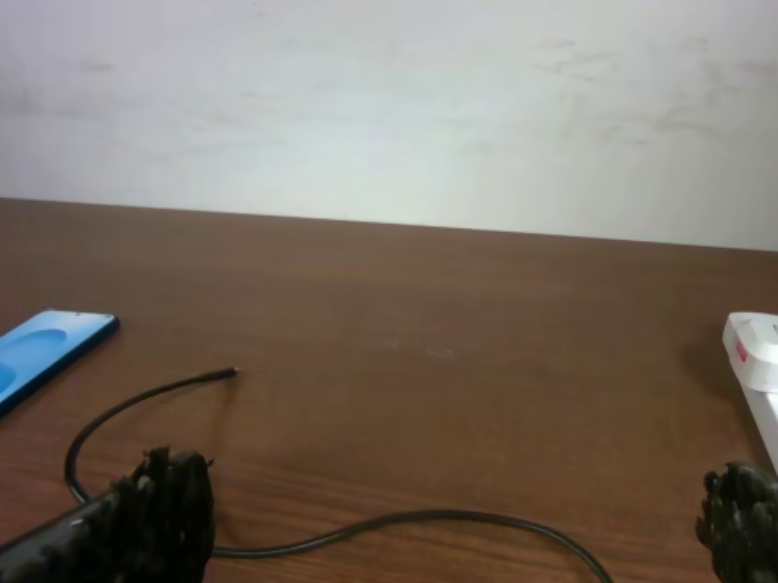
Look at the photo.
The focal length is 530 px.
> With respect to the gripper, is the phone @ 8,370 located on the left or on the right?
left
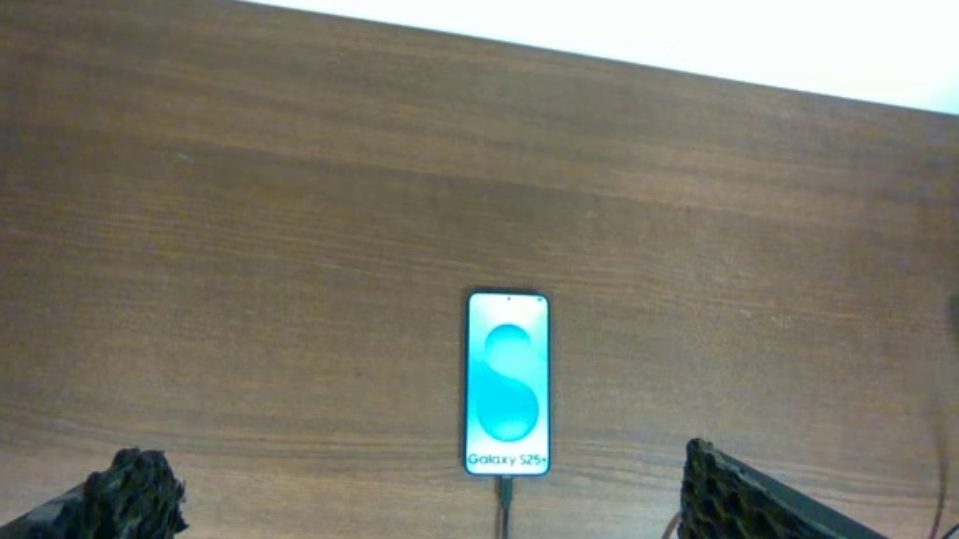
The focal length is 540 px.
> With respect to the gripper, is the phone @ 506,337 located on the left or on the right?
right
